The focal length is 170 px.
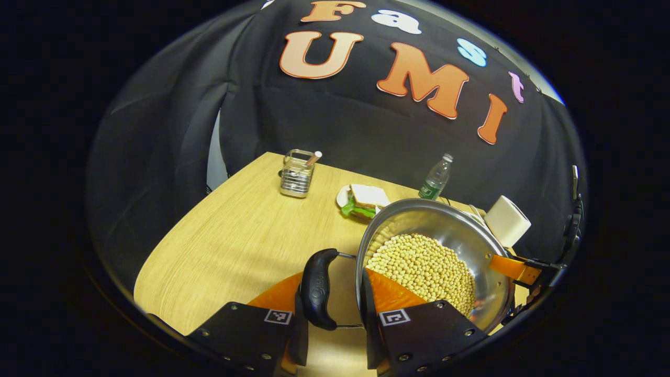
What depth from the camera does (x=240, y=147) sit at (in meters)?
0.65

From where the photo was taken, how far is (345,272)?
244 mm

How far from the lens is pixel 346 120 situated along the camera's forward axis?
0.57 meters

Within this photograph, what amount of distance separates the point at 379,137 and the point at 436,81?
364 millimetres

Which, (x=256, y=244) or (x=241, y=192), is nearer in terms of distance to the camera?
(x=256, y=244)

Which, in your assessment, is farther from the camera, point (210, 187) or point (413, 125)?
point (210, 187)

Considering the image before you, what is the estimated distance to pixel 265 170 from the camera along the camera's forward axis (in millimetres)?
491

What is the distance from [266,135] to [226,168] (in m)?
0.28

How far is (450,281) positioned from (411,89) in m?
0.64

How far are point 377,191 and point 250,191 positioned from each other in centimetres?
33.6

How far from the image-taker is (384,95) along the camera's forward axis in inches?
19.15

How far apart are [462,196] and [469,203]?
0.09 metres

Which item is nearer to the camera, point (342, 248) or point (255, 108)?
point (342, 248)

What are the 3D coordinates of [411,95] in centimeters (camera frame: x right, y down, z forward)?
(27.5, -39.2, 46.6)

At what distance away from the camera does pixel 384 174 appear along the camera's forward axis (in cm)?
67.3

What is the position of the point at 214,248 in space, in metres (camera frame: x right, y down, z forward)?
(-0.205, 0.111, 0.215)

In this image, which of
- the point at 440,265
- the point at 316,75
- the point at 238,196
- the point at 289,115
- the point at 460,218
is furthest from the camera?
the point at 289,115

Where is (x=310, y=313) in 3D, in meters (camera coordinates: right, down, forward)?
(-0.015, 0.086, 0.076)

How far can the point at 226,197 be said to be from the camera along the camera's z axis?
13.11 inches

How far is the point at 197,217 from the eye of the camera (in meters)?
0.25

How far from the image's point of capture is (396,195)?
21.67 inches

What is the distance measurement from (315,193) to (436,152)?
509 mm

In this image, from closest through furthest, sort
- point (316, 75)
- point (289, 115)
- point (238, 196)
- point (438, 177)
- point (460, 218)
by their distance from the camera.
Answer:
1. point (460, 218)
2. point (238, 196)
3. point (438, 177)
4. point (316, 75)
5. point (289, 115)
